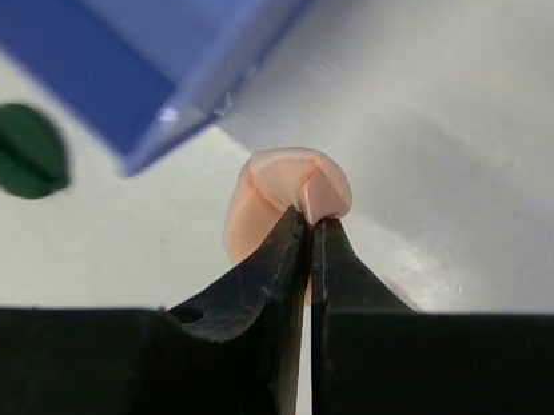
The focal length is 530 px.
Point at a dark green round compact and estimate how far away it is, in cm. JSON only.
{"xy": [22, 146], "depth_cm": 27.4}
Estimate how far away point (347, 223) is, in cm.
25.3
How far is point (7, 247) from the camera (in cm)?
30.3
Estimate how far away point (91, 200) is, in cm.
28.0
